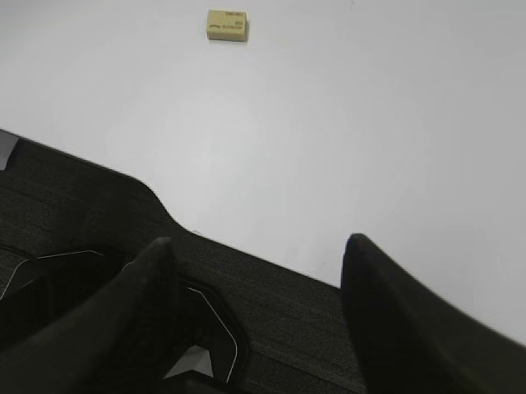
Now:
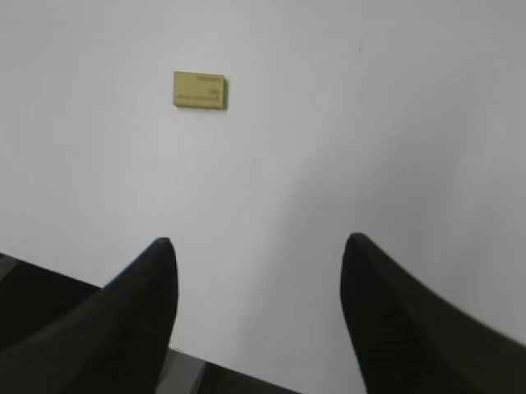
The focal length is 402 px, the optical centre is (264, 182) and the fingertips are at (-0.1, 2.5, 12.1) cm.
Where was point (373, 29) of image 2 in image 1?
out of view
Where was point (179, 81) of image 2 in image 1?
[212, 16]
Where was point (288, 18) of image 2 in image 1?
out of view
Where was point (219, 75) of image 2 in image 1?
[243, 12]
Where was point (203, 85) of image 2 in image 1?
[230, 18]
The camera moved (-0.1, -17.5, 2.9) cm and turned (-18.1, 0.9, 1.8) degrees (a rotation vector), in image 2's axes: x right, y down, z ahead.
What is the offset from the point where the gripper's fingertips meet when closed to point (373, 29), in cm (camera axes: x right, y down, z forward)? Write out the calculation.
Match in image 1: out of view, so can't triangulate
Estimated depth ≈ 26.1 cm
Right of the camera ≈ 7.0 cm
Down from the camera ≈ -9.8 cm
Offset = (right, down, depth) - fingertips = (7.0, -9.8, 26.1) - (-0.1, 2.5, 12.1) = (7.1, -12.3, 14.0) cm
Would the fingertips close on that exact spot? no
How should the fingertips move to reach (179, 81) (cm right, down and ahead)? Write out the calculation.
Match in image 1: (212, 16)
Lens distortion: small
With the camera's turn undone = (212, 16) rotated by (18.1, -0.9, -1.8) degrees = (185, -160)
Parallax in y = -160 - 81 = -241 px
Pixels from centre = -160 - 182 = -342 px
Depth = (focal length × move down - pixels from centre × move ahead) / parallax = (402 × (-17.5) - (-342) × 2.9) / (-241) = (-7035 - (-991.8)) / (-241) = -6043.2 / (-241) = 25.1 cm
Right of the camera = (x - centre x) × depth / focal length = (179 - 264) × 25.1 / 402 = -5.3 cm
Down from the camera = (y - centre y) × depth / focal length = (81 - 182) × 25.1 / 402 = -6.3 cm
Offset = (right, down, depth) - fingertips = (-5.3, -6.3, 25.1) - (-0.1, 2.5, 12.1) = (-5.2, -8.8, 13.0) cm
Would the fingertips close on that exact spot? no
